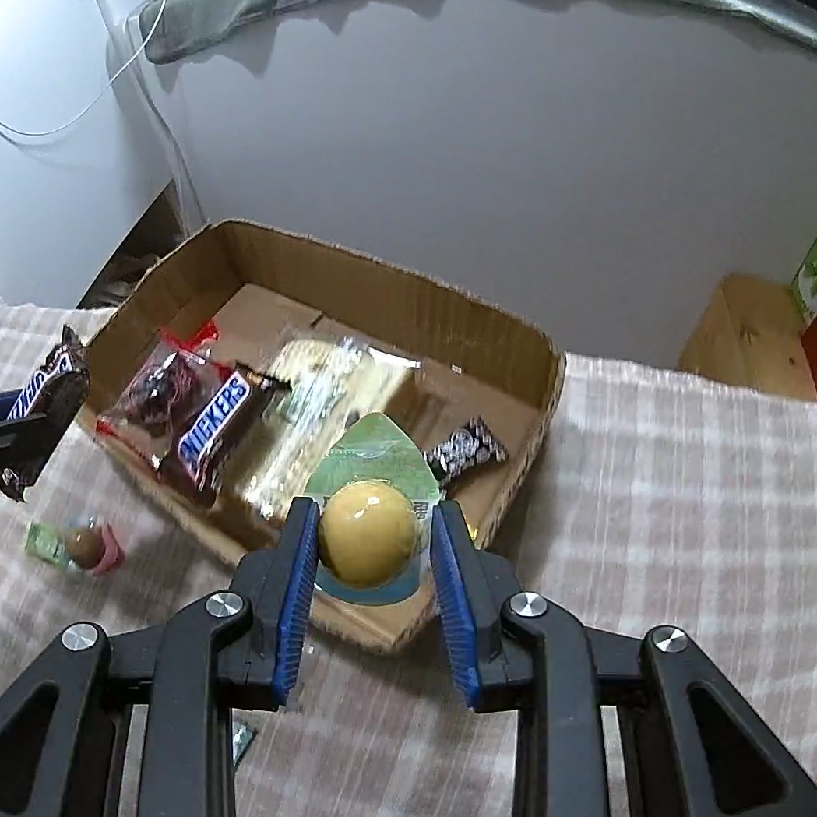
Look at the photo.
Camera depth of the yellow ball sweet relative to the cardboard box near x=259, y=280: closer.
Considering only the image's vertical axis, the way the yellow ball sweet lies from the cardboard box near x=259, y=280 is down.
